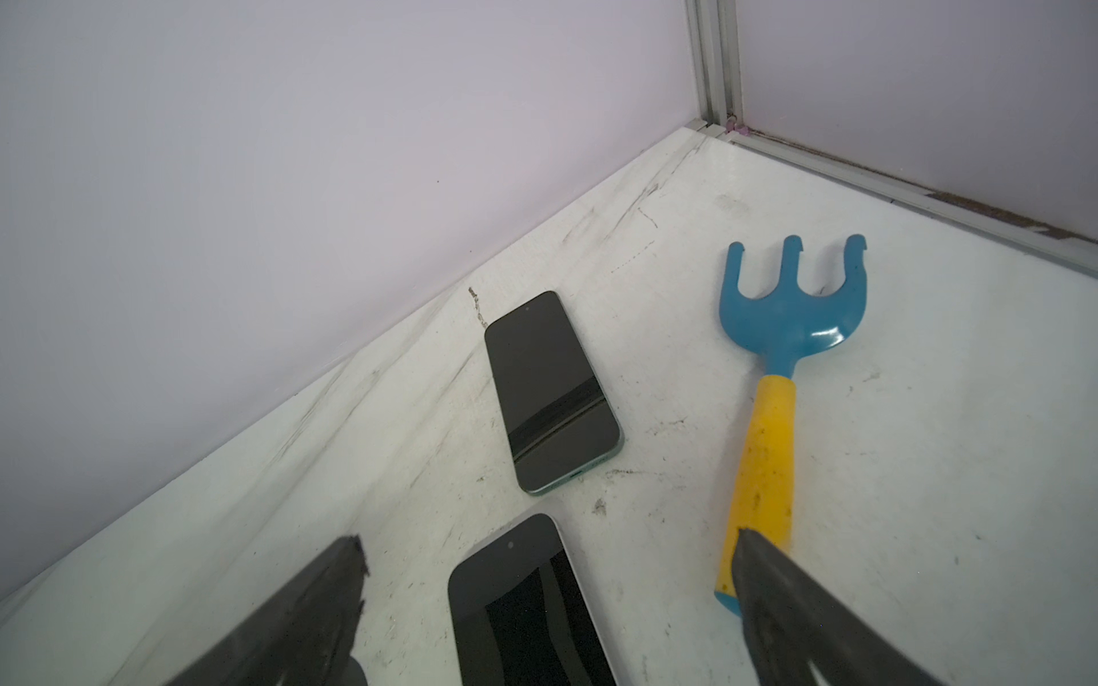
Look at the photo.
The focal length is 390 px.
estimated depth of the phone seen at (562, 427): 248 mm
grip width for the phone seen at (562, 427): 70 mm
